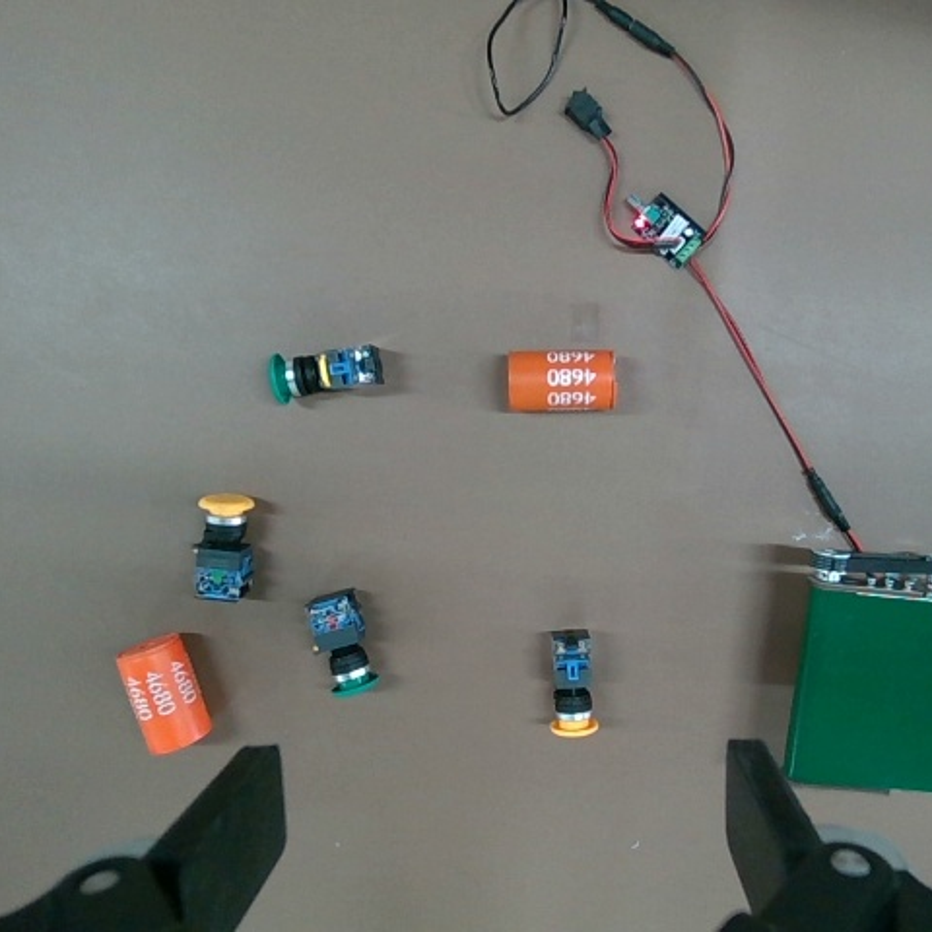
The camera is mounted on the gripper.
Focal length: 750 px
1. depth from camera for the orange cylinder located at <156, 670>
The orange cylinder located at <156, 670> sits about 562 mm away.
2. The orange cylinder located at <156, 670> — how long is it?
Looks like 86 mm.
